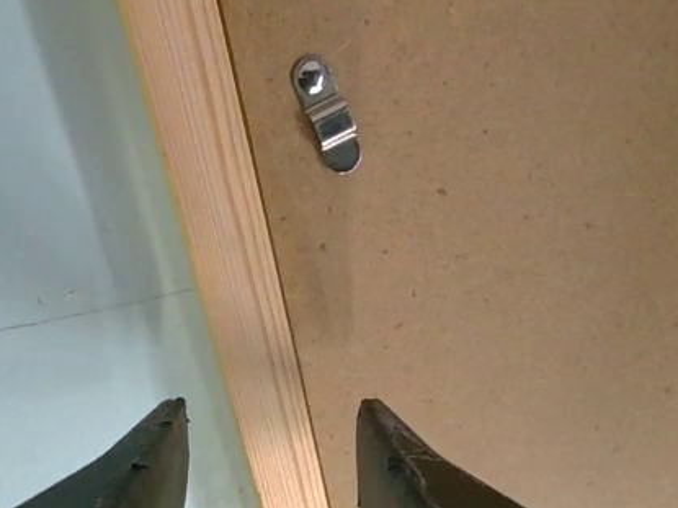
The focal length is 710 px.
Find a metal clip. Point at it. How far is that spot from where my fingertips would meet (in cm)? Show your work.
Where the fingertips would meet: pixel (270, 417), depth ≈ 14.9 cm
Metal clip: pixel (314, 82), depth ≈ 13.4 cm
Forward = object depth - fingertip depth = 13.4 - 14.9 = -1.5 cm
Right of the fingertips ≈ 0.9 cm
Down from the fingertips ≈ -6.6 cm
Distance = √(forward² + right² + down²) = √((-1.5)² + 0.9² + (-6.6)²) = 6.8 cm
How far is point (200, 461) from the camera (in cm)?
17.7
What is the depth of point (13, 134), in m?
0.13
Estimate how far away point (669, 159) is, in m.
0.16
